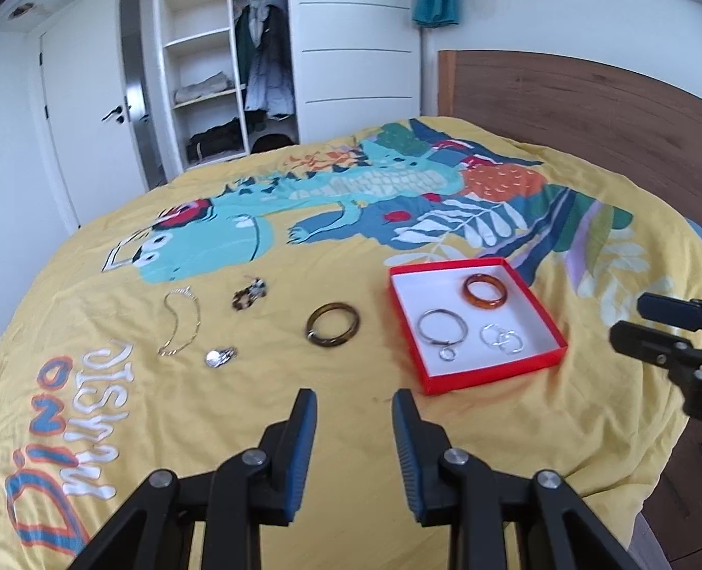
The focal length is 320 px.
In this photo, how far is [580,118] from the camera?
75.2 centimetres

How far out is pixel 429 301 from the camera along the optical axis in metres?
0.47

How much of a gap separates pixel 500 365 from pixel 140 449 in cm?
44.1

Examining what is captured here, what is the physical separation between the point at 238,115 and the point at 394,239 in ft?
5.02

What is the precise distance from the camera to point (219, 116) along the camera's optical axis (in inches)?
62.49

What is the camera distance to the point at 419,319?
0.44 metres

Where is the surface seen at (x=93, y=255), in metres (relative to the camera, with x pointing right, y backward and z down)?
(-0.763, -0.699, -0.109)

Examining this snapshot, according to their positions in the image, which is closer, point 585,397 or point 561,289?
point 585,397

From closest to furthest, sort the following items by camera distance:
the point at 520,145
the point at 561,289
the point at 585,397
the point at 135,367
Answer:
the point at 585,397
the point at 135,367
the point at 561,289
the point at 520,145

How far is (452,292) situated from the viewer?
0.48 metres

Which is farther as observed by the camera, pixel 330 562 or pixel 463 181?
pixel 463 181

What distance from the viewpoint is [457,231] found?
24.09 inches

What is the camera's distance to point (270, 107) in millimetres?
1432

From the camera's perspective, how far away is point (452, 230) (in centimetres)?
61.7

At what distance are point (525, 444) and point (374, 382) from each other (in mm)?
191

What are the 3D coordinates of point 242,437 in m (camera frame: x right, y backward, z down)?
(-0.119, -0.299, 0.164)

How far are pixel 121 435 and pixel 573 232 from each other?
2.825 feet

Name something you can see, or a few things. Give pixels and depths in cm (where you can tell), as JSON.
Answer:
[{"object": "red box", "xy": [492, 375], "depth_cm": 33.1}, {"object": "big silver ring", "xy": [443, 326]}, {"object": "orange bangle", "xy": [484, 291]}, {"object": "dark brown bangle", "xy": [333, 324]}, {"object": "yellow bed cover", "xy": [205, 431], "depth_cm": 30.4}, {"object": "thin chain", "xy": [180, 323]}]
